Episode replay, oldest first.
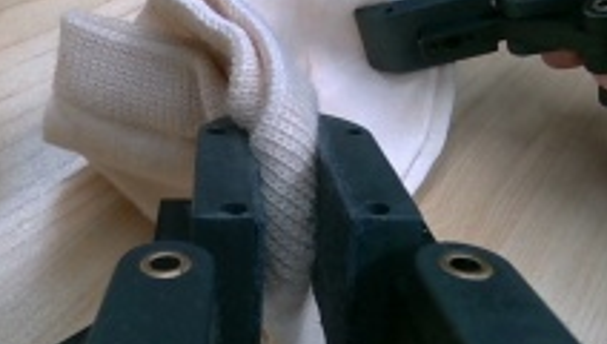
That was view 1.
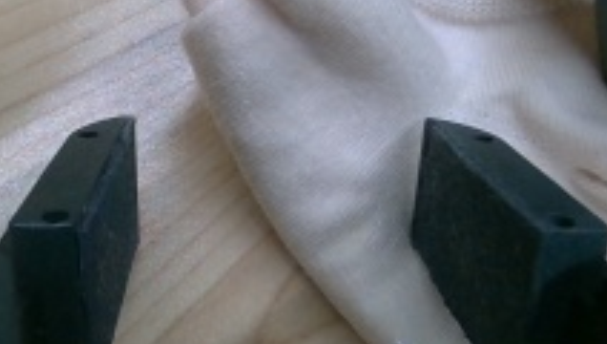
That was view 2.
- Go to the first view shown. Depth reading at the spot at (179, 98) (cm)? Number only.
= 11
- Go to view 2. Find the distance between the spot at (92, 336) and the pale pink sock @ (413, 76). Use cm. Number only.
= 6
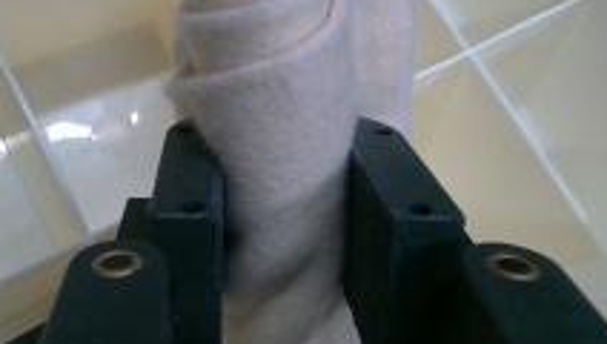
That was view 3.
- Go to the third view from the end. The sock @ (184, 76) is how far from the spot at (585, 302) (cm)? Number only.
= 16
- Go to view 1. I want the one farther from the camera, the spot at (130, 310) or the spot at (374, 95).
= spot at (374, 95)
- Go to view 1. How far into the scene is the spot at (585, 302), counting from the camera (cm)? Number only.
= 21
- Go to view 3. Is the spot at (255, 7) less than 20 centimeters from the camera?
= Yep
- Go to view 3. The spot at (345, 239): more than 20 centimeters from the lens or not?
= Nope
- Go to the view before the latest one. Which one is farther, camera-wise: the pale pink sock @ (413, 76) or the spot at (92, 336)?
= pale pink sock @ (413, 76)
